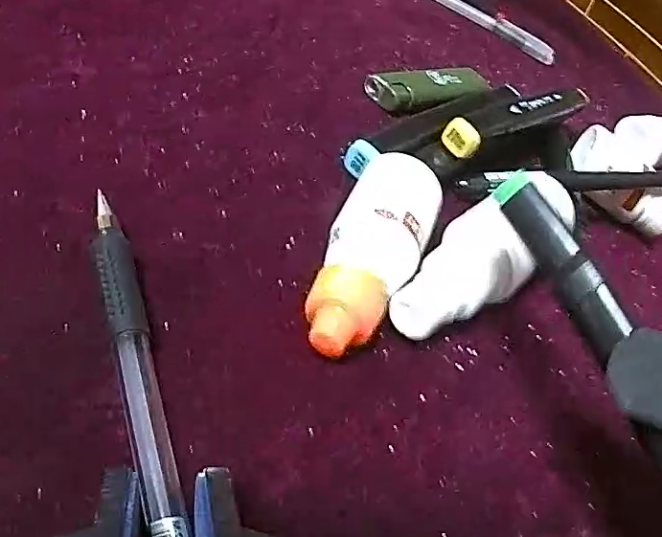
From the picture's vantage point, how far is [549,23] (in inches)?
17.04

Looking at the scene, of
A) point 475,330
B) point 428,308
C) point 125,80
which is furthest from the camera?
point 125,80

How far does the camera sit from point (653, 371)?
0.11 meters

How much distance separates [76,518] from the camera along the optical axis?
10.7 centimetres

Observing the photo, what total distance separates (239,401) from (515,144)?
0.17 meters

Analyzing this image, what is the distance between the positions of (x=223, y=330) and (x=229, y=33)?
16.7 cm

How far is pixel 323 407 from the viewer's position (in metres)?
0.15

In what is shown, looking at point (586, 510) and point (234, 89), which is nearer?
point (586, 510)

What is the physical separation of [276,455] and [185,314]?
0.04m

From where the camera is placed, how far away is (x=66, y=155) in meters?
0.17

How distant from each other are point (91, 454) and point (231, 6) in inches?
9.51

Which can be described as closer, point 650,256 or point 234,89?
point 234,89

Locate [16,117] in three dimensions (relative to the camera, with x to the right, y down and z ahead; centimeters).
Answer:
(-10.5, -5.6, 18.0)

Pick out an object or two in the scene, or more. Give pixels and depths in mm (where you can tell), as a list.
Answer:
- green lighter (423,87): 261 mm
- long pen (462,4): 392 mm
- clear ballpoint pen (131,329)
- marker (567,253): 138 mm

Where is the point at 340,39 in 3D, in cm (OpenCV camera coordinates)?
(1.0, -11.8, 29.2)

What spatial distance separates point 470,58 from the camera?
33.8cm

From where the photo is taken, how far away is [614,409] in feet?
0.63

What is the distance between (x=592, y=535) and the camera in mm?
154
